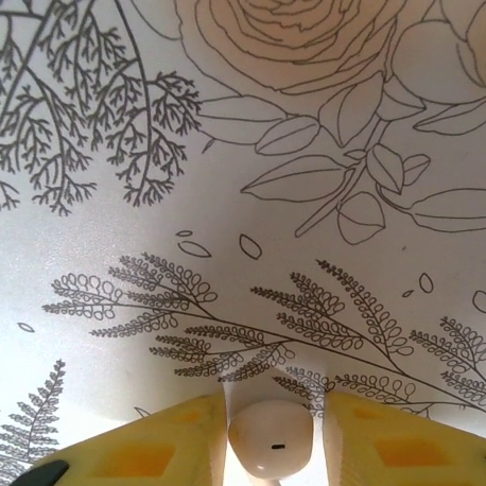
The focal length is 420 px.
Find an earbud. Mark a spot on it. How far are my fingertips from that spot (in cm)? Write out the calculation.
Where the fingertips would meet: at (274, 412), depth ≈ 9.3 cm
Earbud: at (271, 440), depth ≈ 8.7 cm
Ahead = object depth − fingertip depth = 8.7 − 9.3 = -0.6 cm
Right of the fingertips ≈ -0.1 cm
Down from the fingertips ≈ 0.4 cm
Straight-line distance = √(ahead² + right² + down²) = √((-0.6)² + (-0.1)² + 0.4²) = 0.7 cm
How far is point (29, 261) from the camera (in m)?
0.078
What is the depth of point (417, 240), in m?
0.076
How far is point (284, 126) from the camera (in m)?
0.068
